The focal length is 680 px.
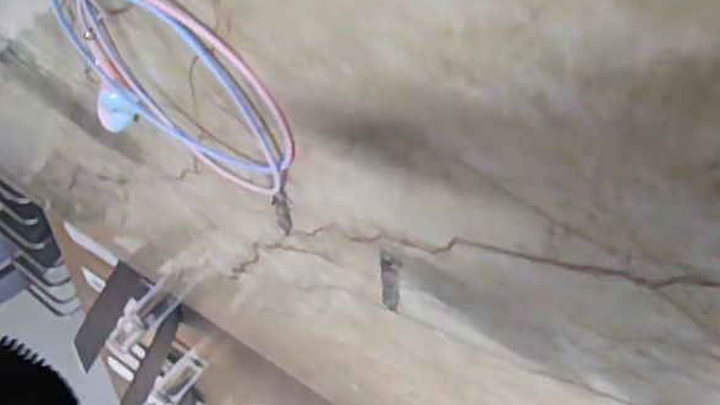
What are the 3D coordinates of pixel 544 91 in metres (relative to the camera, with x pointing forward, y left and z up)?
(0.131, -0.035, 0.020)

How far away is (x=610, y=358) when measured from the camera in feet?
0.619

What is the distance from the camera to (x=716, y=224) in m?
0.125

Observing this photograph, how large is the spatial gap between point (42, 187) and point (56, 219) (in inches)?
8.79

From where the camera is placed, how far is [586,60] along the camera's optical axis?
0.391 feet

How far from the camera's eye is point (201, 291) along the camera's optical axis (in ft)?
1.946

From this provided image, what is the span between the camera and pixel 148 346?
0.739 meters

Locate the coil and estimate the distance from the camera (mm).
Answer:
(166, 86), 260 mm

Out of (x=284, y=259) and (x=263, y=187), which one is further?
(x=284, y=259)

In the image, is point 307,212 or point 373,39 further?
point 307,212

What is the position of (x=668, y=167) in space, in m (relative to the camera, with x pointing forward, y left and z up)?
(0.123, -0.056, 0.006)

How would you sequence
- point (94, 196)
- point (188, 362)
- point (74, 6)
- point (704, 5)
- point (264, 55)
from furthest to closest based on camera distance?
point (188, 362) > point (94, 196) > point (74, 6) > point (264, 55) > point (704, 5)

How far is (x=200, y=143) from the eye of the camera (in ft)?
0.919

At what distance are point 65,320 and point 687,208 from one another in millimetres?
818

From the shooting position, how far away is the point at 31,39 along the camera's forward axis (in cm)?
32.6

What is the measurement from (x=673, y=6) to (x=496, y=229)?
0.086m

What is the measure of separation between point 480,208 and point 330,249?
0.113 m

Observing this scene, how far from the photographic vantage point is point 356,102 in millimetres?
179
